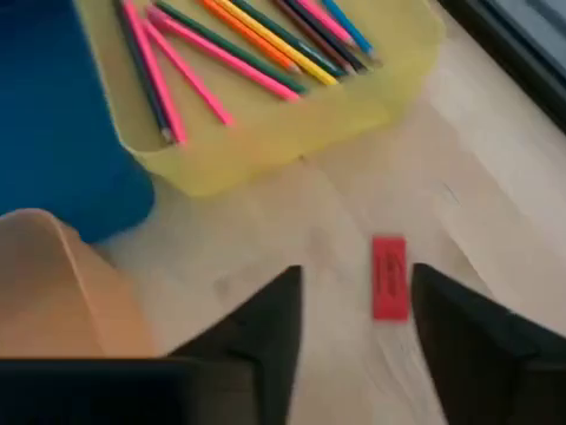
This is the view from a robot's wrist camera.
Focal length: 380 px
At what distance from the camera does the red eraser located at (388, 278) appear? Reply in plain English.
In this image, the depth of the red eraser located at (388, 278) is roughly 22.0 cm.
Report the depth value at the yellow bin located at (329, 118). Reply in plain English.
The scene depth at the yellow bin located at (329, 118) is 23.7 cm.
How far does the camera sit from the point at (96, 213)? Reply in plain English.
The distance between the lens and the point at (96, 213) is 23.5 cm.
